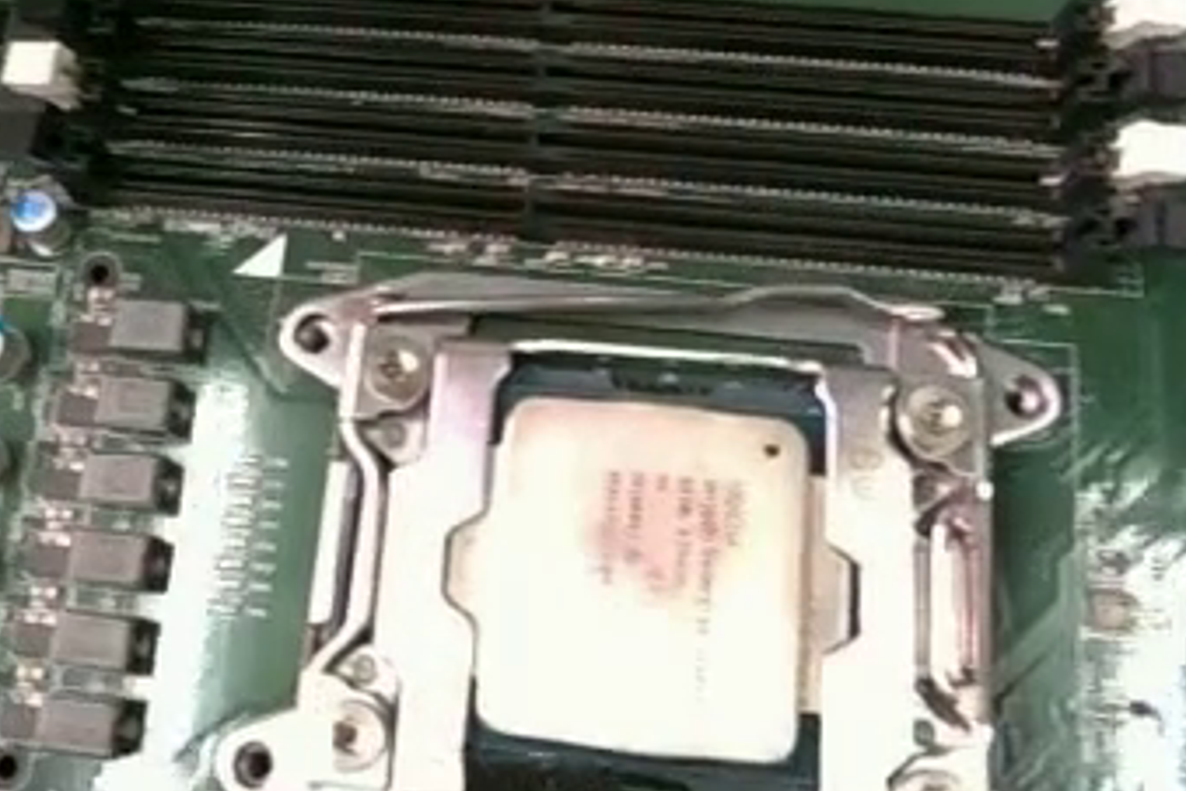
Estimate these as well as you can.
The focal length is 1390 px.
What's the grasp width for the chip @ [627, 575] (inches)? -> 1.7
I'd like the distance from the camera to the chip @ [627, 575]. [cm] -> 17.1
